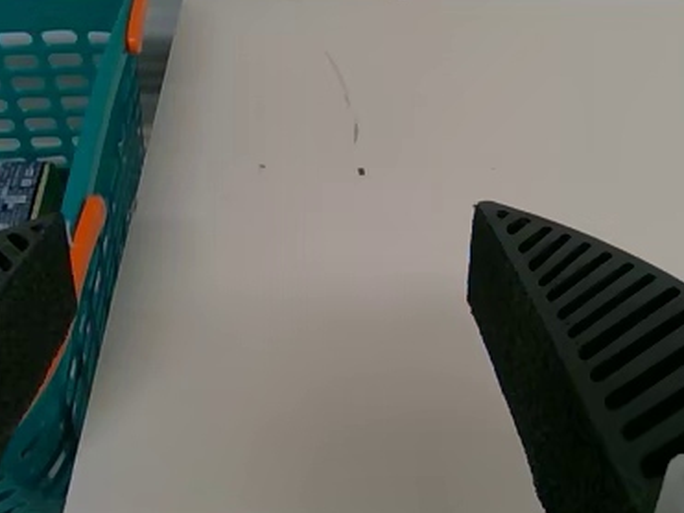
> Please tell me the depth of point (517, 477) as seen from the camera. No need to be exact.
Roughly 12 inches.
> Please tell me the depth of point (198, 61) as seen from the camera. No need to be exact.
Roughly 19 inches.
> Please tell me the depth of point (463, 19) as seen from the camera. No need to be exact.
Roughly 20 inches.
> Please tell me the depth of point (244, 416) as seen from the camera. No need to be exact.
Roughly 13 inches.
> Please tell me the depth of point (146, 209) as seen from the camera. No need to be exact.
Roughly 16 inches.
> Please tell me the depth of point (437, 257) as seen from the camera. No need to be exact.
Roughly 15 inches.
